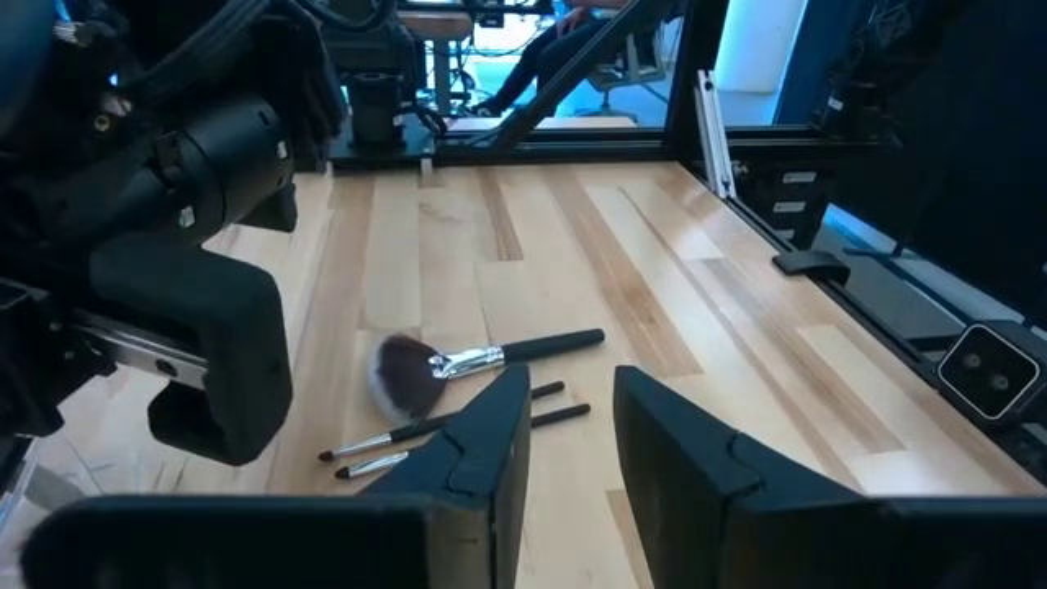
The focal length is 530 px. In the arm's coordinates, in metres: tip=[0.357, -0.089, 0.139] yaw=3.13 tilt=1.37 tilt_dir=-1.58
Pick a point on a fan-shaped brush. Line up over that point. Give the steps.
Fan-shaped brush: at (475, 360)
Spot straight below the gripper: below the picture
Error right in the picture ≈ -0.045 m
Error up in the picture ≈ 0.184 m
Picture right, in the arm's axes = (cos(yaw), sin(yaw)) = (cos(3.13), sin(3.13)) = (-1.000, 0.012)
Picture up, in the arm's axes = (-sin(yaw), cos(yaw)) = (-0.012, -1.000)
Move = error right × picture right + error up × picture up = -0.045 × (-1.000, 0.012) + 0.184 × (-0.012, -1.000) = (0.043, -0.185) m
New position = tip + move = (0.357, -0.089) + (0.043, -0.185) = (0.400, -0.274) m
Length of the move = √(0.043² + (-0.185)²) = 0.190 m
Lined up before moving (within 0.02 m)? 0.190 ≥ 0.02, so no
